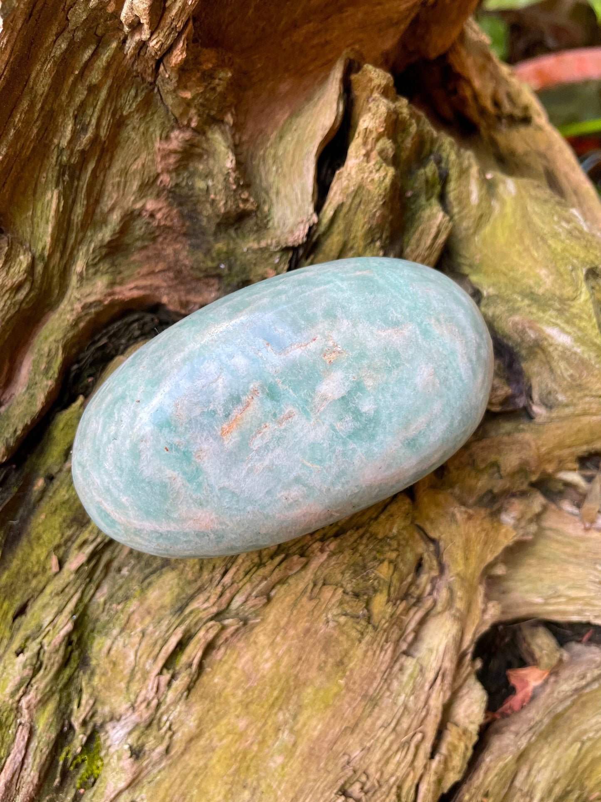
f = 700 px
If you measured from the camera, would the dried leaf at (x=522, y=688) or the amazonite palm stone at (x=284, y=408) be closer?
the amazonite palm stone
How wide do my fingers need to spread to hold the amazonite palm stone at (x=284, y=408)? No need to be exact.
4 cm
How far is the dried leaf at (x=522, y=688) from the amazonite palm stone at (x=284, y=408)? No need to be exact.
7 cm
